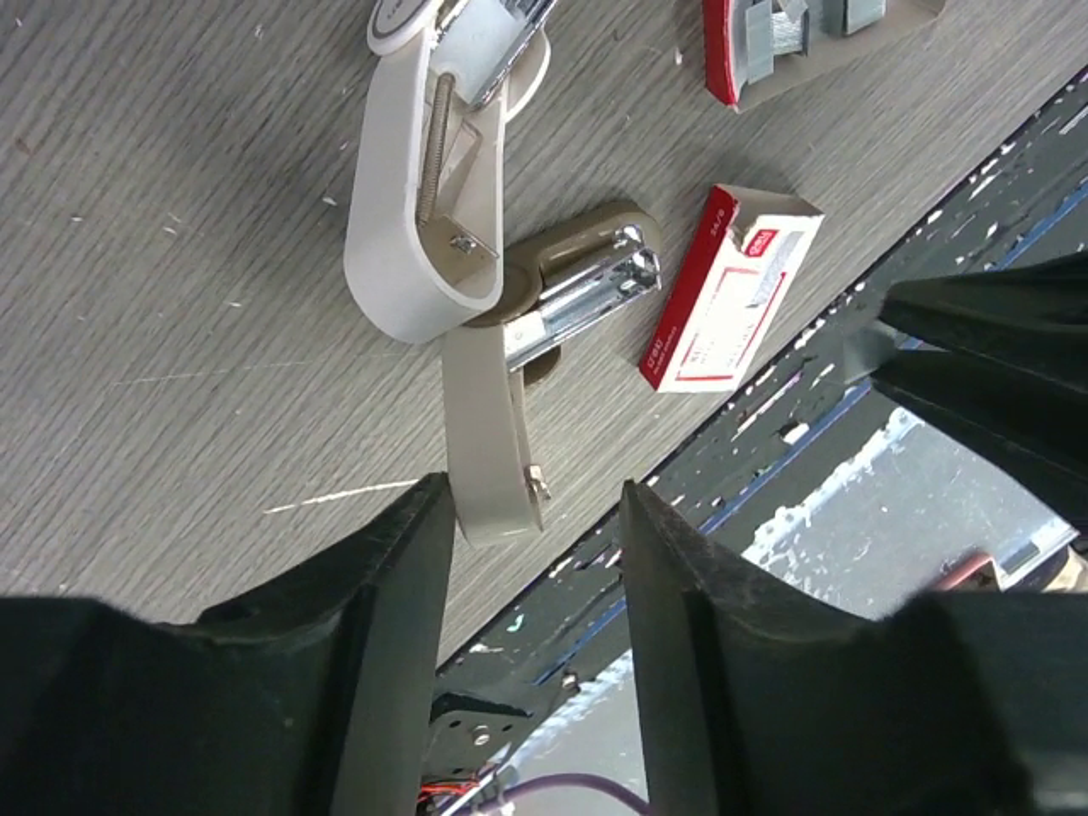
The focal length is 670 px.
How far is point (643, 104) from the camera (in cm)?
17.4
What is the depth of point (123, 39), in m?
0.122
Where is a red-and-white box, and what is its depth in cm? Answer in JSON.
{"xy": [753, 238], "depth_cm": 19.3}
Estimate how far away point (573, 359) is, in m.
0.221
